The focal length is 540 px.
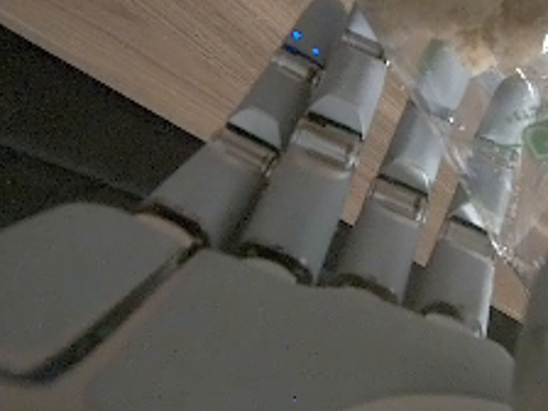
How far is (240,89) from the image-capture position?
547mm

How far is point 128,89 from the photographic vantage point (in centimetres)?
57.6

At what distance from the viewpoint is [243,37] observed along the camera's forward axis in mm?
497

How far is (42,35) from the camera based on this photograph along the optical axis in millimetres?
542

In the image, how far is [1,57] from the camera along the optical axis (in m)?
0.546

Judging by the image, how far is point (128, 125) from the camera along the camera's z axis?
58.2cm

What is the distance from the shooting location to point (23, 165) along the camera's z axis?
0.520m

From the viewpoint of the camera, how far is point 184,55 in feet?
1.728
